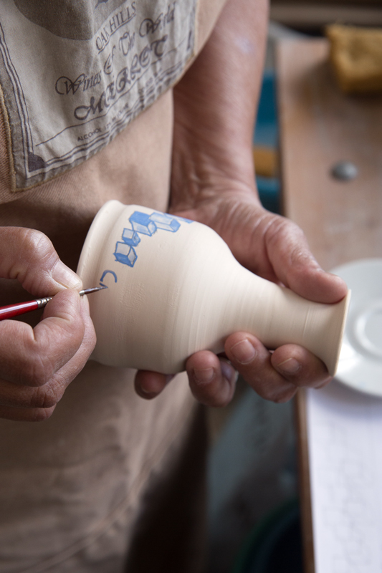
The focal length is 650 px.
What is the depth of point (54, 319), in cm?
35.0
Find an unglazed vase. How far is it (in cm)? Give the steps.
Pixel: (187, 295)
Edge pixels: (79, 263), (340, 338)
Span in the image = sqrt((340 - 79)^2 + (338 - 263)^2) = 272 px
Actual span: about 17.0 cm
Distance = focal length * actual span / span in the image = 650 * 17.0 / 272 = 40.6 cm
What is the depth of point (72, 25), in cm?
35.0
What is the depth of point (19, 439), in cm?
47.1
